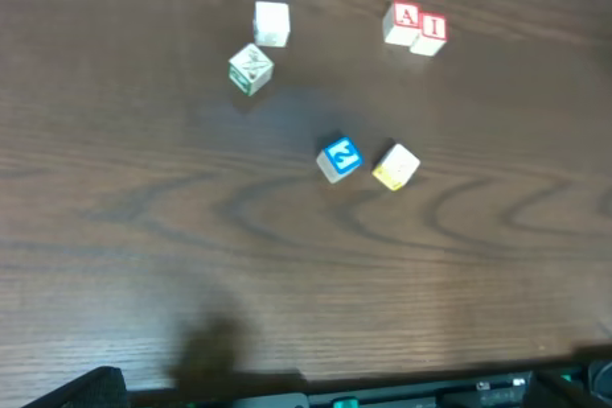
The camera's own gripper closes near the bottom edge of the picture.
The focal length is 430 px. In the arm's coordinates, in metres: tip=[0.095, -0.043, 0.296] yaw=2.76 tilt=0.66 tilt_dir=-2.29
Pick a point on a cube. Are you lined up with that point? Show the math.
Cube: pixel (339, 159)
Going straight down, the gripper lands at: (232, 326)
Offset right in the image ≈ 0.091 m
Offset up in the image ≈ 0.157 m
Image right, in the arm's axes = (cos(yaw), sin(yaw)) = (cos(2.76), sin(2.76)) = (-0.928, 0.372)
Image up, in the arm's axes = (-sin(yaw), cos(yaw)) = (-0.372, -0.928)
Move = offset right * image right + offset up * image up = 0.091 * (-0.928, 0.372) + 0.157 * (-0.372, -0.928) = (-0.143, -0.112) m
Goal = tip + move = (0.095, -0.043) + (-0.143, -0.112) = (-0.048, -0.155) m
Length of the move = sqrt((-0.143)^2 + (-0.112)^2) = 0.182 m
Lined up (within 0.02 m)? 0.182 >= 0.02, so no
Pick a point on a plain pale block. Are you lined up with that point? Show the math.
Plain pale block: pixel (401, 21)
Going straight down, the gripper lands at: (232, 326)
Offset right in the image ≈ 0.158 m
Offset up in the image ≈ 0.315 m
Image right, in the arm's axes = (cos(yaw), sin(yaw)) = (cos(2.76), sin(2.76)) = (-0.928, 0.372)
Image up, in the arm's axes = (-sin(yaw), cos(yaw)) = (-0.372, -0.928)
Move = offset right * image right + offset up * image up = 0.158 * (-0.928, 0.372) + 0.315 * (-0.372, -0.928) = (-0.264, -0.234) m
Goal = tip + move = (0.095, -0.043) + (-0.264, -0.234) = (-0.169, -0.277) m
Length of the move = sqrt((-0.264)^2 + (-0.234)^2) = 0.353 m
Lined up (within 0.02 m)? 0.353 >= 0.02, so no
